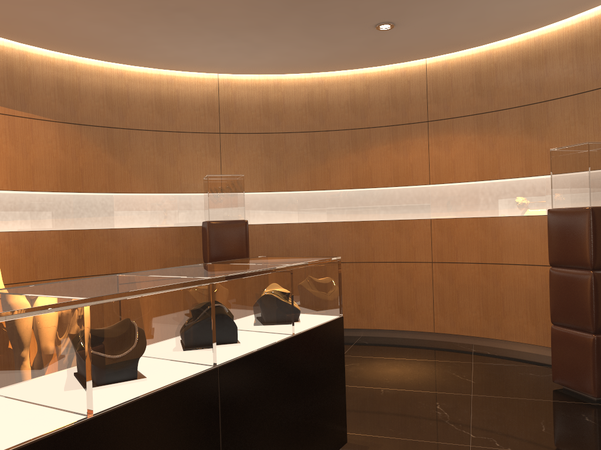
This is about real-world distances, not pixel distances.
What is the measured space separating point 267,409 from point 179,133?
4.51m

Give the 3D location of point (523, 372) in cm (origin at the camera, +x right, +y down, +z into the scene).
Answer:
(205, 136, 479)

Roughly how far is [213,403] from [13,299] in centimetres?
89

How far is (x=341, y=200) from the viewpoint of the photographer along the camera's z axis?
21.4 feet

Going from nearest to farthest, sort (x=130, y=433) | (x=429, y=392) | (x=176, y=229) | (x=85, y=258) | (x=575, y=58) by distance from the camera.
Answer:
(x=130, y=433)
(x=429, y=392)
(x=575, y=58)
(x=85, y=258)
(x=176, y=229)

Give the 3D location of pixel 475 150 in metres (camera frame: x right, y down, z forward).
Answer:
(1.95, -0.84, 5.82)

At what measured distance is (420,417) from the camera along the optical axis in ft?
12.4

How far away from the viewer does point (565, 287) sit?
4201mm

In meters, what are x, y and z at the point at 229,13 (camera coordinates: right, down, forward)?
(-0.62, -1.87, 4.58)

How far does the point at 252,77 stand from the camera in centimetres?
656

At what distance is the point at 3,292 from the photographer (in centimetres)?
188

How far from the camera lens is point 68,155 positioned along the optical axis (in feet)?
18.4

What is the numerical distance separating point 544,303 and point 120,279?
14.8 ft

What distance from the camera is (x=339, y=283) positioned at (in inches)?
128

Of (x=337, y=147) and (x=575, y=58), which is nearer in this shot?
(x=575, y=58)

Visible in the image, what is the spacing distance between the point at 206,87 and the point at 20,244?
110 inches

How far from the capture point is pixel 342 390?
10.6ft

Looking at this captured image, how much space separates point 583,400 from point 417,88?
3771 mm

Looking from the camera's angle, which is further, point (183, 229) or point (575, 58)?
point (183, 229)

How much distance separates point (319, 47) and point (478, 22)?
5.25 feet

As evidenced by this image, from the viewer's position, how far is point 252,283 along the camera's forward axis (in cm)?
242

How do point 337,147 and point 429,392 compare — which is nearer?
point 429,392

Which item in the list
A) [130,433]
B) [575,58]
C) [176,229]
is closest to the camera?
[130,433]
